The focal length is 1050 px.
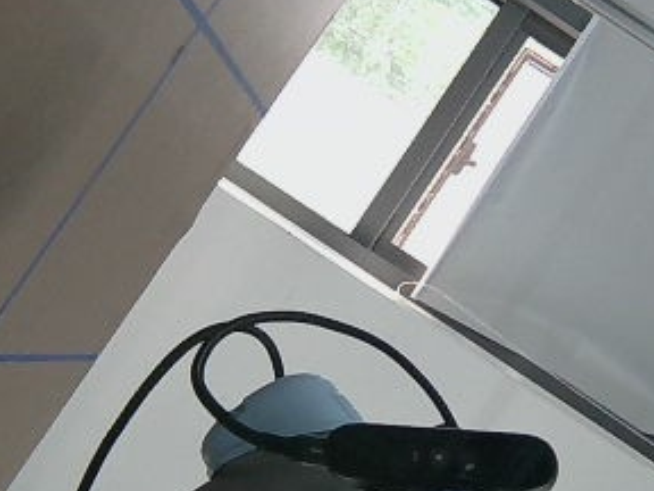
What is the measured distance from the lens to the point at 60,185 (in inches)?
38.95

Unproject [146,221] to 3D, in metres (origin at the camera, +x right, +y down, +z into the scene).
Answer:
(-0.205, -0.026, 1.256)

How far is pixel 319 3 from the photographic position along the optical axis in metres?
1.332

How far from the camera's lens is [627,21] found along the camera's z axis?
4.858ft

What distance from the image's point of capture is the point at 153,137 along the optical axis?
43.93 inches

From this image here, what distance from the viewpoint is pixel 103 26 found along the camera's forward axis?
0.874 meters

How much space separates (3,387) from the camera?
46.05 inches

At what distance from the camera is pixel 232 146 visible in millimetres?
1373

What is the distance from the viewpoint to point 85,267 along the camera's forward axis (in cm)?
116.4

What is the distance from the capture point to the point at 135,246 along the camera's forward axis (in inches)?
50.12
